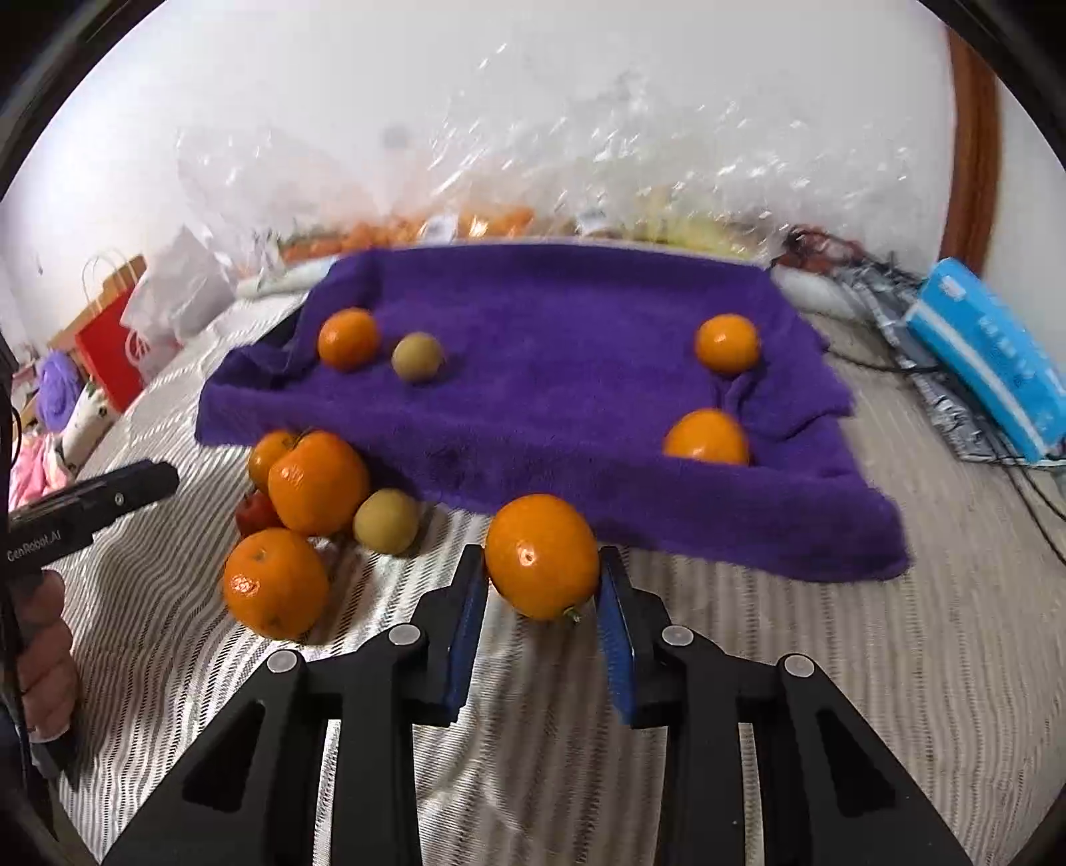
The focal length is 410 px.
### In this wrist-camera image, is the orange at 541,554 farther from the camera than the purple towel at 571,371 or closer to it?
A. closer
B. farther
A

### Is the gripper opening of 59 millimeters wide enough to fit around the orange at 541,554?
A. Yes
B. No
A

### For reaching the purple towel at 571,371, does the orange at 541,554 go up or down in the picture?
A. up
B. down
A

